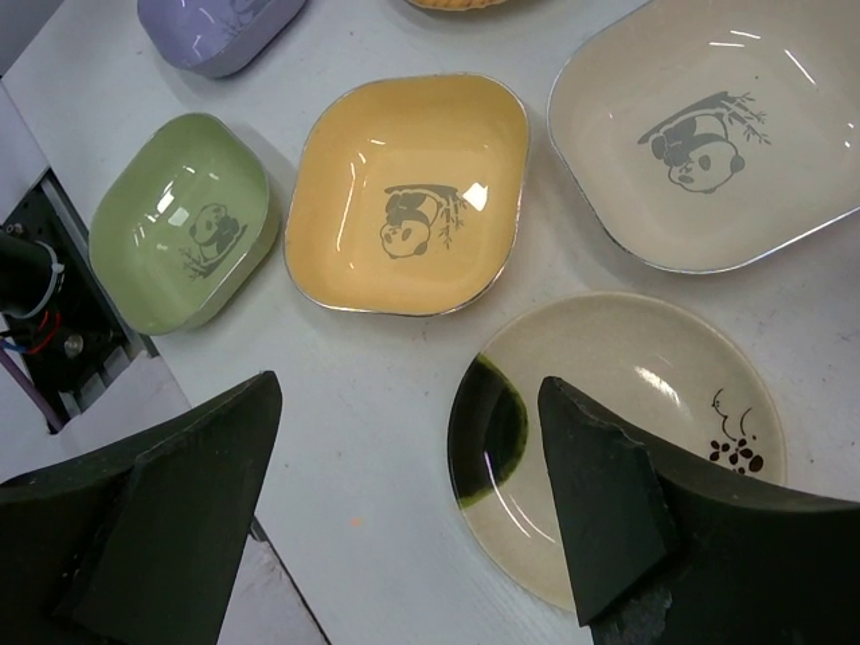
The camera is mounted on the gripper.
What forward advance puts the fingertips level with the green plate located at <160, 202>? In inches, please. 9.7
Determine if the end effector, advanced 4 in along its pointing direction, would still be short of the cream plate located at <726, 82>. yep
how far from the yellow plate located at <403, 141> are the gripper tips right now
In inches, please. 9.2
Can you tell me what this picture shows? Two dark gripper jaws are open above a white table with several colourful dishes on it, some decorated with pandas.
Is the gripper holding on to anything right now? No, its jaws are open
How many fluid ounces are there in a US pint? There are 16 US fluid ounces in a US pint.
